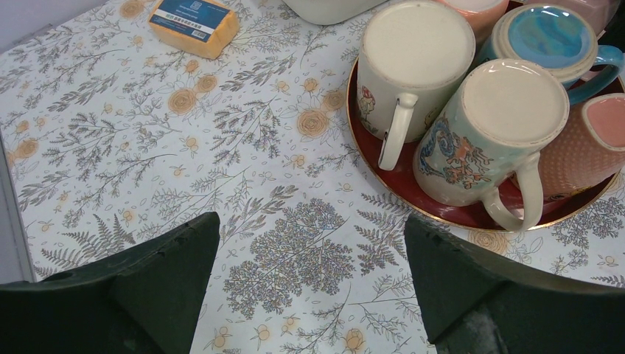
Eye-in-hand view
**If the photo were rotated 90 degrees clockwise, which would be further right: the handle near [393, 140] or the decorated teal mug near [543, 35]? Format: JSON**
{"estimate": "the decorated teal mug"}

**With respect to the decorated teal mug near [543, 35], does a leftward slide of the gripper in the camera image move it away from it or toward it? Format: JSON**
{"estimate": "away from it"}

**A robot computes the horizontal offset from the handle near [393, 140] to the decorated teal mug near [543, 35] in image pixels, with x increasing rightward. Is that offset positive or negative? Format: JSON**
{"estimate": "positive"}

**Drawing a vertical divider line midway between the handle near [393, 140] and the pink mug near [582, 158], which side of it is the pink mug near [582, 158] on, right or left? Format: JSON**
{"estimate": "right"}

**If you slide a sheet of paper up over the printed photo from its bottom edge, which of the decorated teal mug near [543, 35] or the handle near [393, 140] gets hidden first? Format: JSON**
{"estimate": "the handle"}

